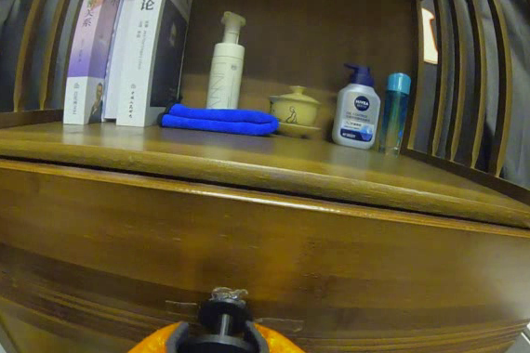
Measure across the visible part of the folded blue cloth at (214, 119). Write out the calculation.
Physical span ≈ 13.8 cm
Opposite edges: (162, 115), (278, 125)
Apparent span = sqrt((278 - 162)^2 + (125 - 115)^2) = 116 px
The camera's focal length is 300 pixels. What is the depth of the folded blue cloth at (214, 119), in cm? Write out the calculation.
Distance from the camera = focal length * physical span / apparent span = 300 * 13.8 / 116 = 35.7 cm
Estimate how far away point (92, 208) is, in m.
0.139
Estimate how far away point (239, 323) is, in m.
0.138
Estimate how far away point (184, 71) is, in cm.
47.2
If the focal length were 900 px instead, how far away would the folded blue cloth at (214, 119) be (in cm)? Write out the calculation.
Distance from the camera = focal length * physical span / apparent span = 900 * 13.8 / 116 = 107.1 cm
